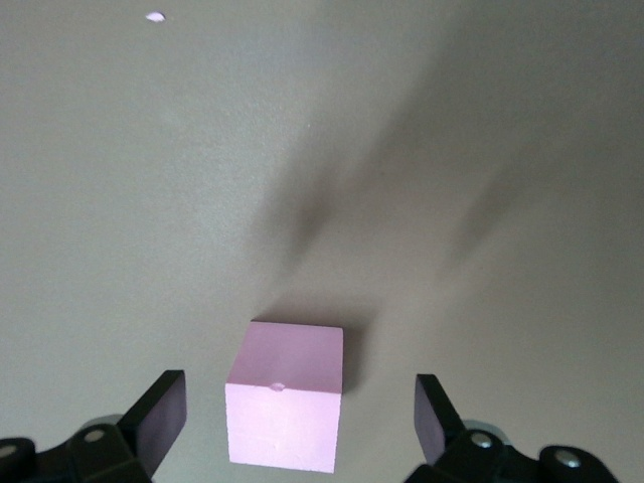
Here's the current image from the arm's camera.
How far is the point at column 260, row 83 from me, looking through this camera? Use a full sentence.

From where the picture was taken, the point at column 260, row 83 is about 201 millimeters away.

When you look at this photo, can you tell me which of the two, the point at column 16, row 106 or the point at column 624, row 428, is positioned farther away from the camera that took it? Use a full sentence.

Of the pair the point at column 16, row 106 and the point at column 624, row 428, the one farther out is the point at column 624, row 428.

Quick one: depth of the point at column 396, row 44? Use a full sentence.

Along the camera's viewing axis, the point at column 396, row 44 is 190 millimeters out.

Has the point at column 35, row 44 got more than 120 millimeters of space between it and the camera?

yes

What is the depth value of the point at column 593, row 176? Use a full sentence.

The distance from the camera to the point at column 593, row 176 is 208 millimeters.

